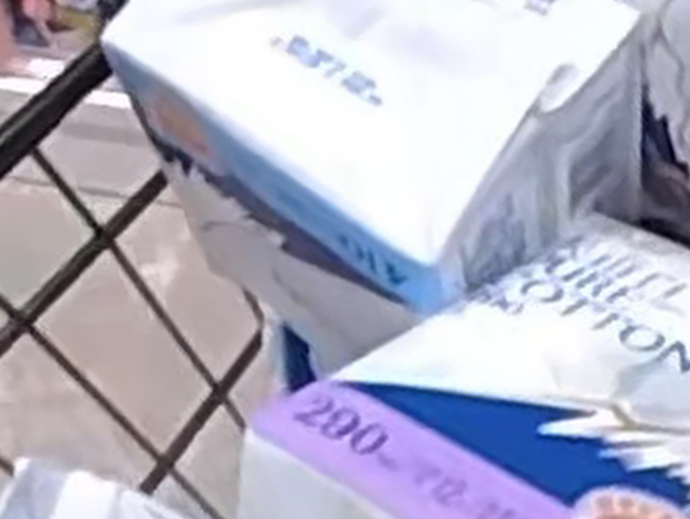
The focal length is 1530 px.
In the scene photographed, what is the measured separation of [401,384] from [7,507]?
4.92 inches

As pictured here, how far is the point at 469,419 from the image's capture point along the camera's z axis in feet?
0.931

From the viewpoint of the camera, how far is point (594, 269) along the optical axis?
32.9 centimetres

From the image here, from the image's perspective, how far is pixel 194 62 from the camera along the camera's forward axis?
324 millimetres

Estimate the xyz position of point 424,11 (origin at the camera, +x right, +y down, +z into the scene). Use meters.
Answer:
(0.017, -0.052, 0.321)

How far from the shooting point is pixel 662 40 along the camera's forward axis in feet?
1.023

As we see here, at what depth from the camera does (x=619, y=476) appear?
0.271 metres

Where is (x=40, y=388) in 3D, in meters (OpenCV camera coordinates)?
(-0.249, 0.106, 1.237)

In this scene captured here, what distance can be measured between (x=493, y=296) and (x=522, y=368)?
0.085 ft

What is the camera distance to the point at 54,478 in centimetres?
36.6

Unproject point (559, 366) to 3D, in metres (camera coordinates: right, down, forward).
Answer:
(0.041, 0.021, 0.297)

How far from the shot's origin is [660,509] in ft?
0.864

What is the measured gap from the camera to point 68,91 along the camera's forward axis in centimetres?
33.5

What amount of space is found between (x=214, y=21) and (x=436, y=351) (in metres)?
0.087

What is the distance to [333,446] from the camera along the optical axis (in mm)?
281
